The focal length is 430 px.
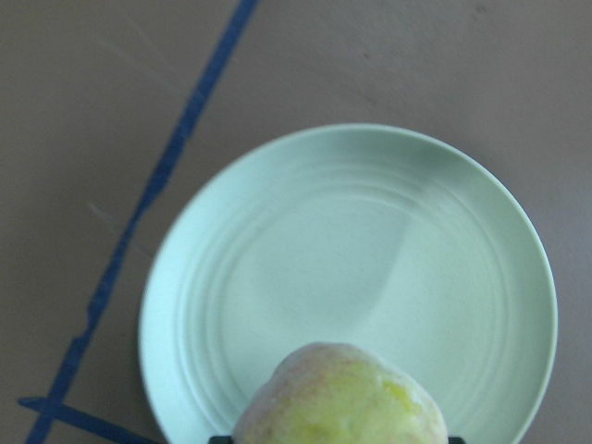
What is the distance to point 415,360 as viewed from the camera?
0.25m

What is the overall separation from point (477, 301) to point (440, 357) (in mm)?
40

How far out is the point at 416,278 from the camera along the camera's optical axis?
0.25 m

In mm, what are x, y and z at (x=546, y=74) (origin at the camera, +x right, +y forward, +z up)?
(153, 262, 90)

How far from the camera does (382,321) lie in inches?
9.97

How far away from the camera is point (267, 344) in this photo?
0.819 ft

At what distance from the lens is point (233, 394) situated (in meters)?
0.25

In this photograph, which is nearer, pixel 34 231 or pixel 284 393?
pixel 284 393

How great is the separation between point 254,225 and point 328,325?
7.3 cm

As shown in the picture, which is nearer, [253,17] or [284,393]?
[284,393]

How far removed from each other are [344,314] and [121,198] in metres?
0.15

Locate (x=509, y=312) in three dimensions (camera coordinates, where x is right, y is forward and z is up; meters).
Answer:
(0.124, 0.251, -0.054)

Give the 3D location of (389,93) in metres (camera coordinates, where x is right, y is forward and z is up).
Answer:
(0.056, 0.256, 0.076)

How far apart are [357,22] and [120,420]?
0.899 feet

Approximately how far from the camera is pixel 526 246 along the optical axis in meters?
0.24

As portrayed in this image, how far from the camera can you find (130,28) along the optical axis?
0.24m

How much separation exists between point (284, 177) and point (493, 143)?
13.1 centimetres

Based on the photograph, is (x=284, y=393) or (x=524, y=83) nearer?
(x=284, y=393)

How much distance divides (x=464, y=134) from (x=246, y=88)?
13.4 centimetres

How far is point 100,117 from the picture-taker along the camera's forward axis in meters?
0.24

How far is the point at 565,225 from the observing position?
0.872ft
